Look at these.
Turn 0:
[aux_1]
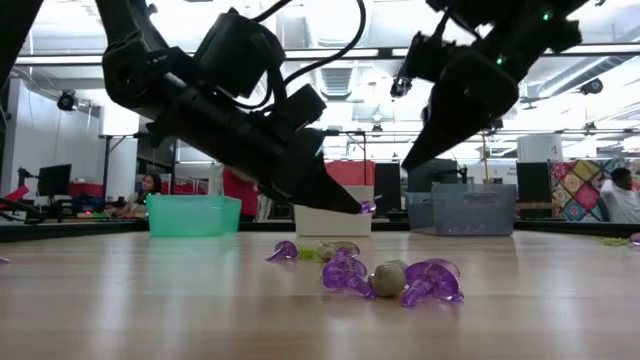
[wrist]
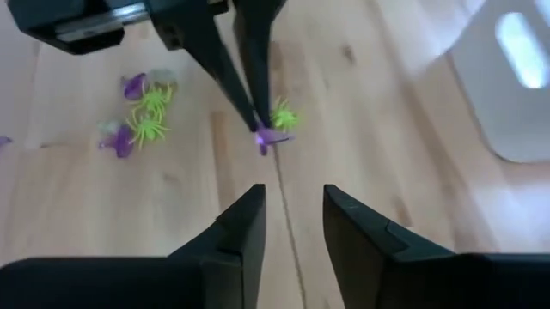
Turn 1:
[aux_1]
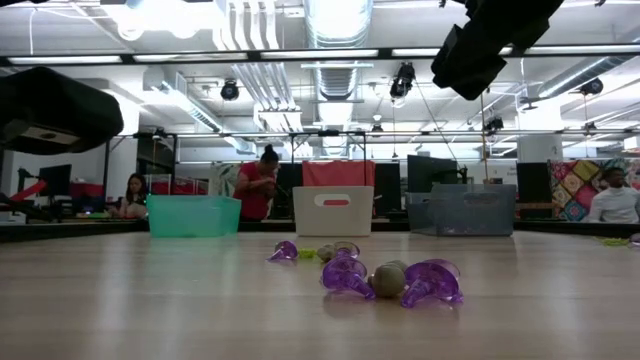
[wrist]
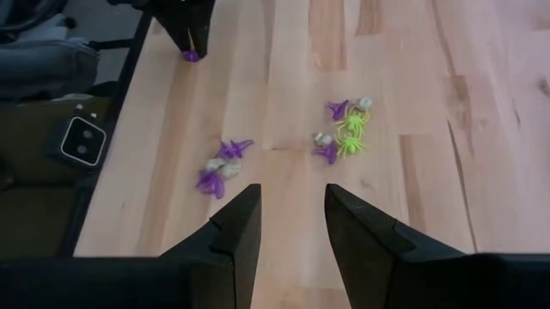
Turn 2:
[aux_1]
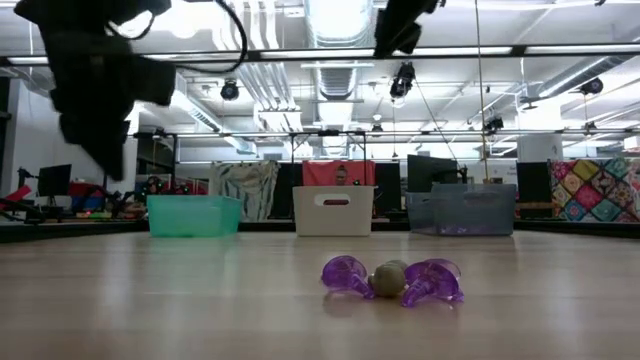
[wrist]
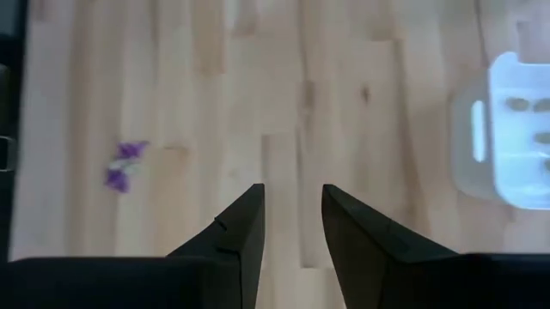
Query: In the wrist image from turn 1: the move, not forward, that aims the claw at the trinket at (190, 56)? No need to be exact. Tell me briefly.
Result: Approximately 12 centimetres to the left and 5 centimetres up.
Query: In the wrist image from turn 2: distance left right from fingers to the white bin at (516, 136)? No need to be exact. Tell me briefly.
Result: 26 centimetres to the right, roughly.
